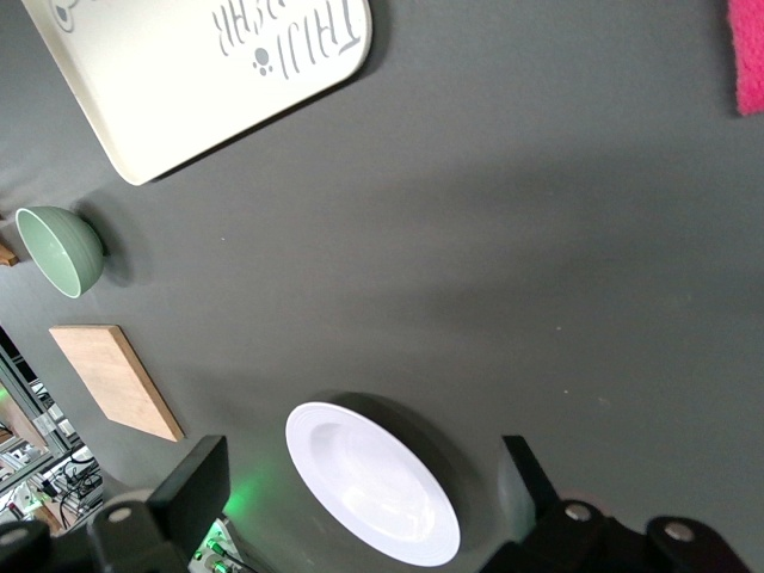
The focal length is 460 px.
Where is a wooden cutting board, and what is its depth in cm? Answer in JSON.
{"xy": [99, 351], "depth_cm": 85.4}
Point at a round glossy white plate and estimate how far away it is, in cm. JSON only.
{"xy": [364, 476], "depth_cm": 52.9}
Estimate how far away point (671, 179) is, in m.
0.231
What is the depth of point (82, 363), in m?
0.959
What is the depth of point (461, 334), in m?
0.358
